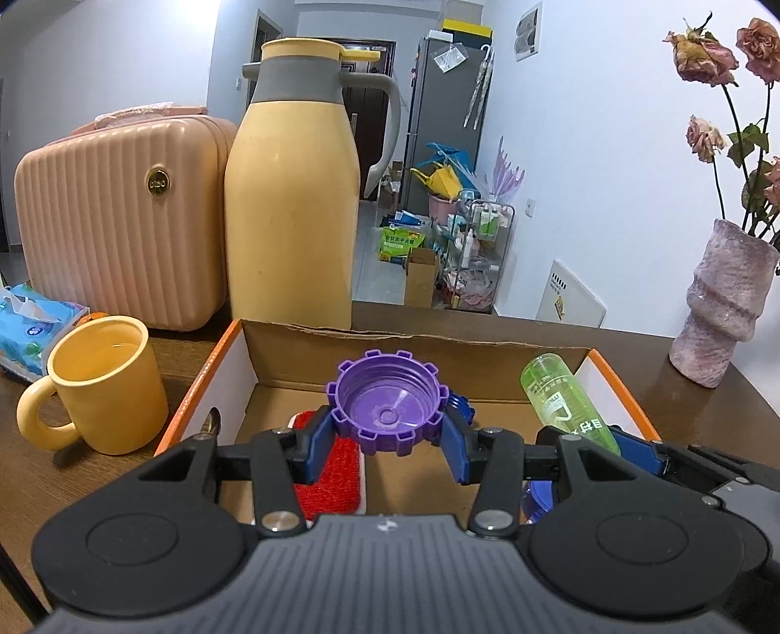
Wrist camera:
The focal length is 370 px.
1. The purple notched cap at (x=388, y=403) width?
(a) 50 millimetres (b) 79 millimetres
a
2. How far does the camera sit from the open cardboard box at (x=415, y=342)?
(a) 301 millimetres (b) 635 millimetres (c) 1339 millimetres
a
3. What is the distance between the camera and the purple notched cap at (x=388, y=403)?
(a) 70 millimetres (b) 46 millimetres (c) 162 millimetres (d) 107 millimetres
c
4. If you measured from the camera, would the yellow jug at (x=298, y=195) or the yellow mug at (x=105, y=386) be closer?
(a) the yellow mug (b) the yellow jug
a
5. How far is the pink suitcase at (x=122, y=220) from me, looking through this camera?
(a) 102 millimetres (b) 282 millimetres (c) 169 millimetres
b
